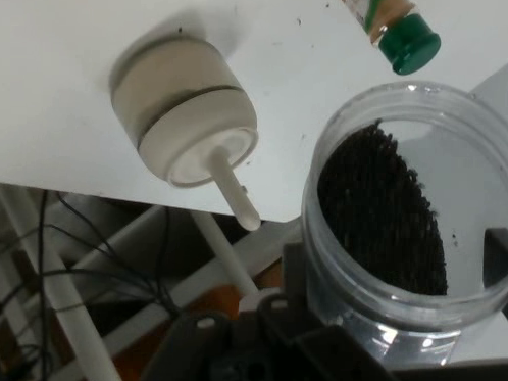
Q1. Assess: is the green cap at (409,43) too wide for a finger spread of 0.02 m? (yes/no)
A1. Yes.

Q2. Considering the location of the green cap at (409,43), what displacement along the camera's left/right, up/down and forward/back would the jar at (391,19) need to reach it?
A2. Right by 0.011 m, down by 0.017 m, back by 0.007 m.

